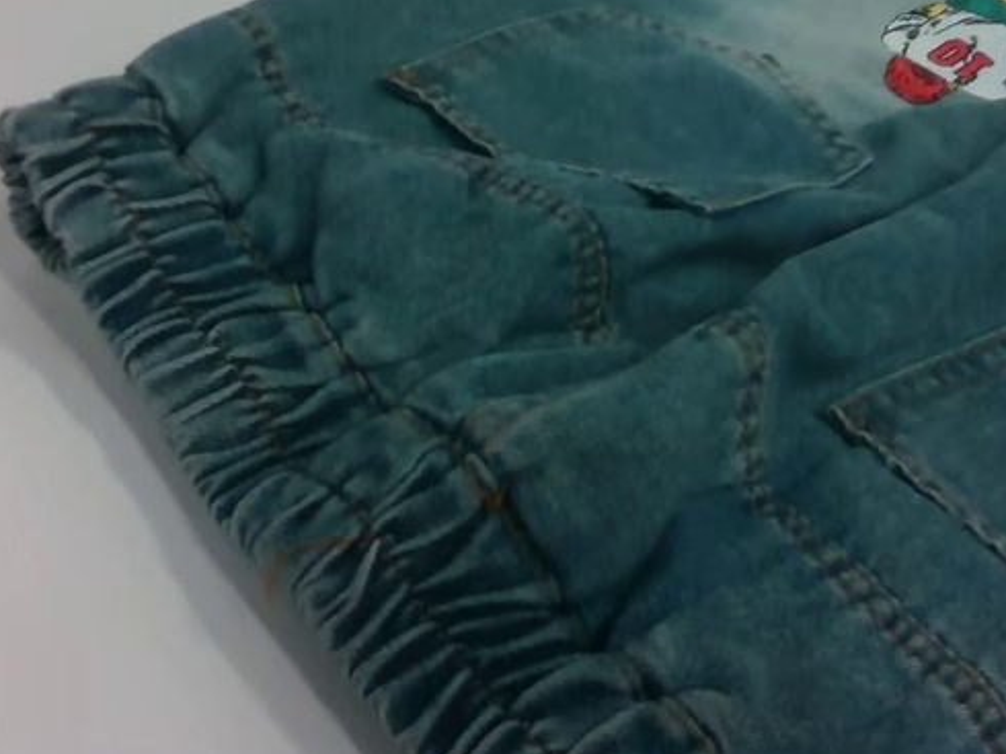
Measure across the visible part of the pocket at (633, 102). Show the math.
Physical span ≈ 14.1 cm
Edges: (439, 53), (867, 162)
Span in the image = √((867 − 439)² + (162 − 53)²) = 442 px
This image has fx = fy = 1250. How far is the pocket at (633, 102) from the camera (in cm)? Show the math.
Depth = focal length × physical span / span in the image = 1250 × 14.1 / 442 = 39.9 cm
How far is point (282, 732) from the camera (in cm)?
23.4
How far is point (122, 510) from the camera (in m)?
0.264
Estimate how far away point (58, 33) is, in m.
0.370
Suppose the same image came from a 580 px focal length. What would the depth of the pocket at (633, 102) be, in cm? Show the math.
Depth = focal length × physical span / span in the image = 580 × 14.1 / 442 = 18.5 cm
